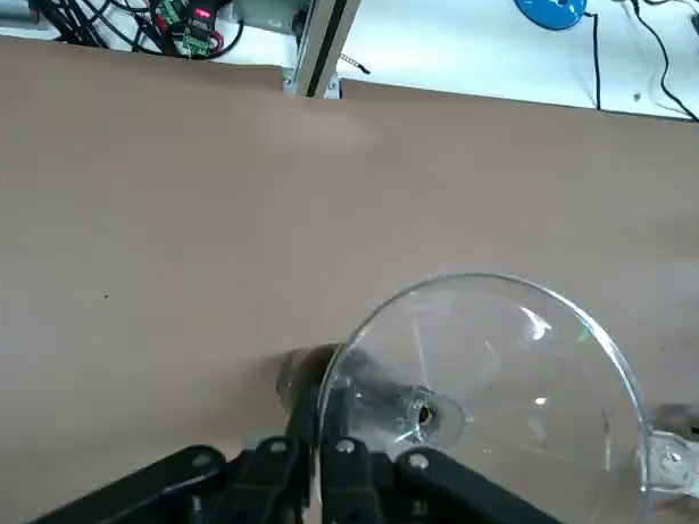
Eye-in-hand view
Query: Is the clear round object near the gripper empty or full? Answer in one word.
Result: Empty
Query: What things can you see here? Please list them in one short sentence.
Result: There is a clear round vessel, black gripper fingers, a brown surface, black cables, a green circuit board, a metal post and a round blue object.
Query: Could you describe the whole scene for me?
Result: A black gripper reaches in from the bottom of the view, beside a clear, round, see-through object over a plain brown surface. Along the top edge is a white area with a bundle of black cables, some electronics with a red light, a metal post and a round blue object.
Query: Would you say the point at [484, 376] or the spot at [207, 21] is farther from the camera?
Result: The spot at [207, 21].
Query: what is distance of the spot at [179, 321] to the camera
Result: About 48.1 cm.
